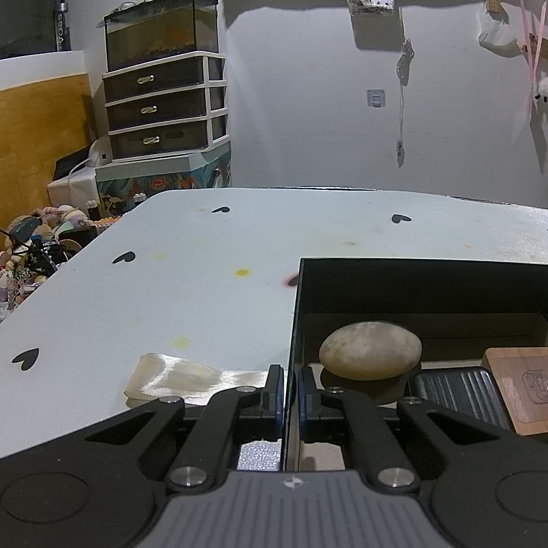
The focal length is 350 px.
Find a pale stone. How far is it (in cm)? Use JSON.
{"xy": [362, 351], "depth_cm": 20.5}
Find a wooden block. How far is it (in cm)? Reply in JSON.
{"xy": [540, 397], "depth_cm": 17.3}
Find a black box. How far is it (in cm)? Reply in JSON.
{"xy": [464, 308], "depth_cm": 23.1}
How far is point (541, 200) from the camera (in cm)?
96.6
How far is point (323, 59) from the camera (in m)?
0.875
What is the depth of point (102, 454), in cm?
6.1
